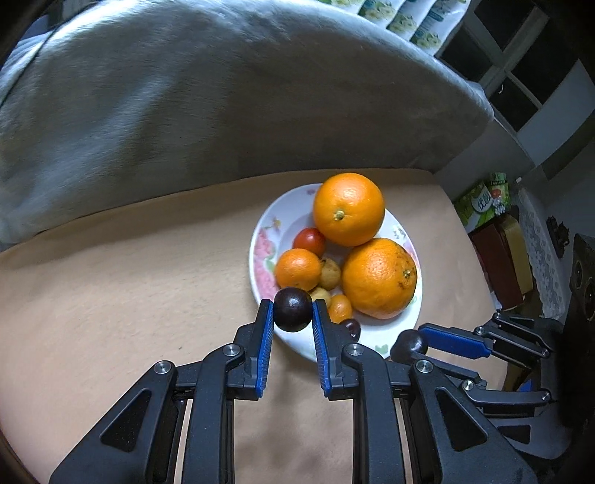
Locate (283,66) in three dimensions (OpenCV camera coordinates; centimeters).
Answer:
(-0.6, -12.0, 11.6)

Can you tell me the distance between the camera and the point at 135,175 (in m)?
0.137

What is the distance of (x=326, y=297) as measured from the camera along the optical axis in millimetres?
185

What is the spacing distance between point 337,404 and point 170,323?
0.161 m

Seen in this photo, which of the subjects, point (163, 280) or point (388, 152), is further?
point (388, 152)

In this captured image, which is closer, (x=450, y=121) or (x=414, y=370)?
(x=414, y=370)

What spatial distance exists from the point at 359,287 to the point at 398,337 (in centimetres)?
5.4

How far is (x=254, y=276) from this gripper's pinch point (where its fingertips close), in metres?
0.048

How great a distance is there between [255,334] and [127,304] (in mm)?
144

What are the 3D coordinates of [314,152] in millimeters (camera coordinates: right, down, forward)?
(22, -98, 221)

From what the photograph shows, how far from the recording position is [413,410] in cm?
5.3

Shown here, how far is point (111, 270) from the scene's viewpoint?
0.159 m

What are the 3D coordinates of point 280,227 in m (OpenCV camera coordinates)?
(-0.011, -0.019, 0.202)

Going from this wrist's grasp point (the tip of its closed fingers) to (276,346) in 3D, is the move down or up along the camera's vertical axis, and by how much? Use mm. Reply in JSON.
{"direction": "down", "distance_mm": 47}

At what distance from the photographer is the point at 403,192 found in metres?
0.297

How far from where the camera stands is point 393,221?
0.236m

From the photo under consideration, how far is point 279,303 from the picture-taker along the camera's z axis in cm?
11.1

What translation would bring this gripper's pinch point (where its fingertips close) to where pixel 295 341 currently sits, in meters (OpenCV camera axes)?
(0.002, 0.034, 0.028)

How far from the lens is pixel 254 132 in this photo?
16.3cm

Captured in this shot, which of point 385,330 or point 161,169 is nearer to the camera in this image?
point 161,169

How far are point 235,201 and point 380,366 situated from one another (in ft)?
0.637

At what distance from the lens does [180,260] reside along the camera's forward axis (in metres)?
0.184

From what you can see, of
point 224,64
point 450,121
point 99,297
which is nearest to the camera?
point 224,64

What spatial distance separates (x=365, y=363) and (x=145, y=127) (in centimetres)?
17.2

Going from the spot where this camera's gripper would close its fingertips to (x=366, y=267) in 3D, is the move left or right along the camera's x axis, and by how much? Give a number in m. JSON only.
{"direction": "right", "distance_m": 0.059}

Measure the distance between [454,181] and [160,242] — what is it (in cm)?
61.4

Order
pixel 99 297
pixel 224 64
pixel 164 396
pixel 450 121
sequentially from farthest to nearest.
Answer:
pixel 450 121 > pixel 99 297 > pixel 224 64 > pixel 164 396
